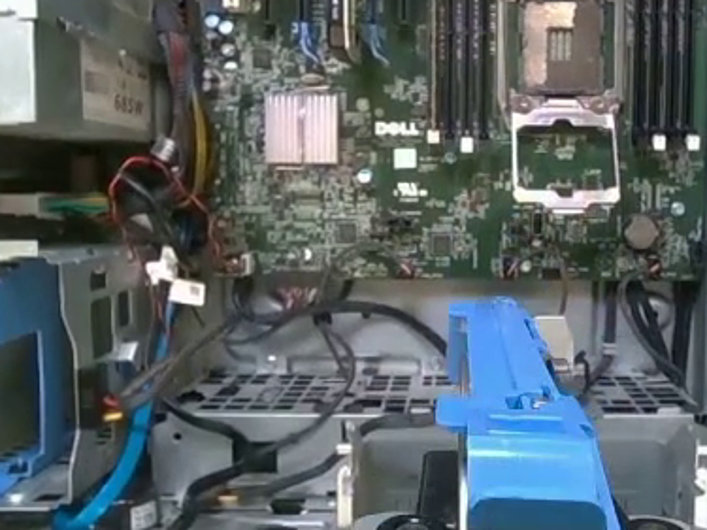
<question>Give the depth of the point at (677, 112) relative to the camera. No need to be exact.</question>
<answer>17 in.</answer>
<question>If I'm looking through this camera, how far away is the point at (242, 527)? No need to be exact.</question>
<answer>15 in.</answer>
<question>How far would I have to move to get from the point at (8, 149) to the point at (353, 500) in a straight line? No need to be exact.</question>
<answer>10 in.</answer>
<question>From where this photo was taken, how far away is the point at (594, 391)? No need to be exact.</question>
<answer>17 in.</answer>
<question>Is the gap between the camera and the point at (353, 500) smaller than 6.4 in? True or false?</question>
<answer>False.</answer>
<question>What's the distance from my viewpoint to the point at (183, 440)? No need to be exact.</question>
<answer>16 in.</answer>
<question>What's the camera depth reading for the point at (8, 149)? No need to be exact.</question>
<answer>16 in.</answer>
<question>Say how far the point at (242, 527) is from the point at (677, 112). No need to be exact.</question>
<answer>14 in.</answer>
